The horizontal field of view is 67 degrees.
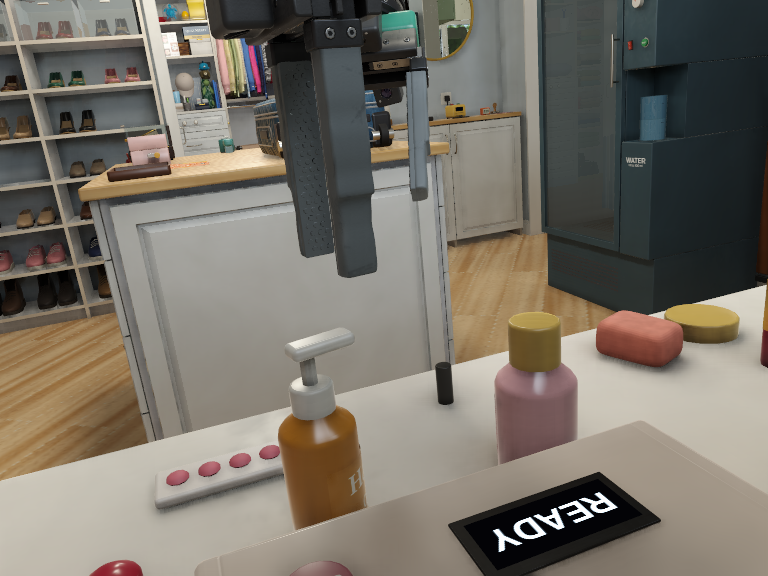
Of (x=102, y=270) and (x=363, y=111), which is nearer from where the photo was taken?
(x=363, y=111)

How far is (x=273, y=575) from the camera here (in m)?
0.185

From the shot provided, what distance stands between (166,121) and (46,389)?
1.849 m

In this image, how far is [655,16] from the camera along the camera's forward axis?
7.056 feet

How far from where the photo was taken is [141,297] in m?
1.451

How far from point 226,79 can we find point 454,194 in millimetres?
2364

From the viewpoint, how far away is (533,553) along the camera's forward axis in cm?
18.1

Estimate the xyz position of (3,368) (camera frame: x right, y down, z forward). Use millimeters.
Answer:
(-1832, 388, 2805)

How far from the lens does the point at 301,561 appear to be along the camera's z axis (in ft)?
0.622

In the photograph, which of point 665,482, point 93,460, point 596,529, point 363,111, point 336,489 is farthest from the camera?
point 93,460

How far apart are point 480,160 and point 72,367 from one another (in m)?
2.854

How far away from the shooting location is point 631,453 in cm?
22.8

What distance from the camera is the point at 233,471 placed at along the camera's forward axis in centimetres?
37.9

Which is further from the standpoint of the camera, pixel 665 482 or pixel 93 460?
pixel 93 460

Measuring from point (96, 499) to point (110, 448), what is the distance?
1812mm

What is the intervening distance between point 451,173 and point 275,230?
8.950 ft

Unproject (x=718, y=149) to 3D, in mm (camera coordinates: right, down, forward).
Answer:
(1380, -571, 2402)

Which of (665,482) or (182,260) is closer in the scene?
(665,482)

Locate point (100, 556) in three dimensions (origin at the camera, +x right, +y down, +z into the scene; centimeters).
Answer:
(-15.9, 15.0, 32.6)

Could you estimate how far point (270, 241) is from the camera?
5.017 ft

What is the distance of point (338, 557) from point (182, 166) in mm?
1749

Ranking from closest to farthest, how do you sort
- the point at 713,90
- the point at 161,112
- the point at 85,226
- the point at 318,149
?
the point at 318,149
the point at 713,90
the point at 161,112
the point at 85,226

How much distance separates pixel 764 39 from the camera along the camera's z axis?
234.6 centimetres
